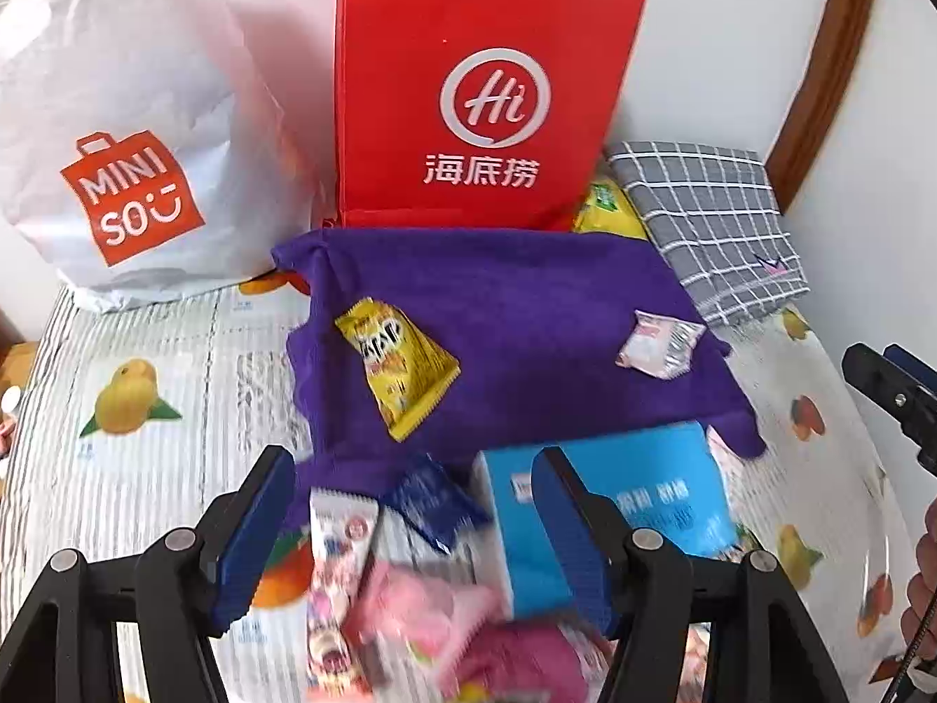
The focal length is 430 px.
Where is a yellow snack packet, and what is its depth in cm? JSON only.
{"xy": [411, 373], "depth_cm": 26.0}
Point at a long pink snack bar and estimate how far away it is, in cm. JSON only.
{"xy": [344, 521], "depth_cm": 22.0}
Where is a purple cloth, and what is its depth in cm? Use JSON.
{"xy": [535, 312], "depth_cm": 35.1}
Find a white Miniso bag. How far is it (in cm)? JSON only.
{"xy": [130, 141], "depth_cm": 20.2}
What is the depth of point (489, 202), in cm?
35.2
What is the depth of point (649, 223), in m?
0.382
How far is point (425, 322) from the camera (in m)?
0.333
